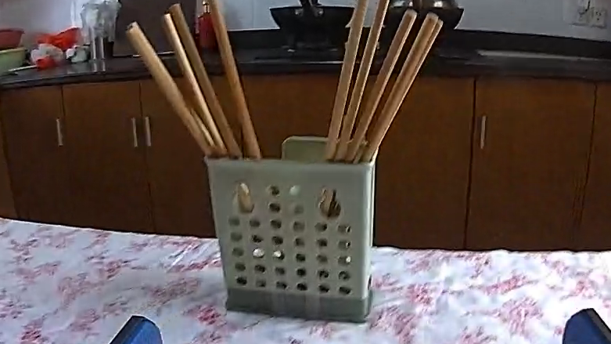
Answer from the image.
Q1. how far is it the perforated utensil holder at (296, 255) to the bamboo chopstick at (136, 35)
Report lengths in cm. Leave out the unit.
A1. 21.5

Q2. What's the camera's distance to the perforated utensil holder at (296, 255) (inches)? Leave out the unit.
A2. 15.5

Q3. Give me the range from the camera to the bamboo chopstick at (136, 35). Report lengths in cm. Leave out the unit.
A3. 31.3

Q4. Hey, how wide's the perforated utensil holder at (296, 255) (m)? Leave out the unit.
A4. 0.131

